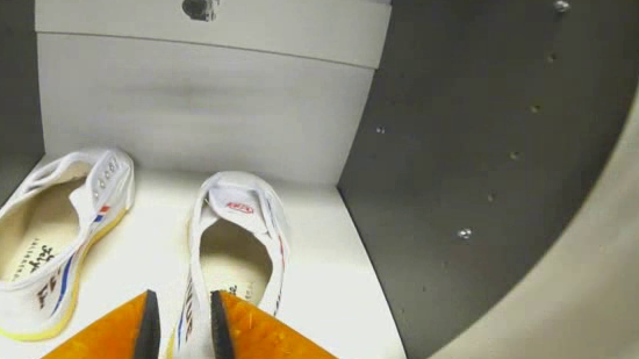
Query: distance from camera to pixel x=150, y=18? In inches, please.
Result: 11.6 inches
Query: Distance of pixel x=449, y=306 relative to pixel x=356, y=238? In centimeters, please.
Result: 15.8 centimeters
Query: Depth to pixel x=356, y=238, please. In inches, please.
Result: 14.7 inches
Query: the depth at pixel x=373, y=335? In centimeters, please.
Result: 27.6 centimeters
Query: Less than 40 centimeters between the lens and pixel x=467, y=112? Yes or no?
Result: yes
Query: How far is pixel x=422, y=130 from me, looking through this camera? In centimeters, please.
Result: 29.4 centimeters
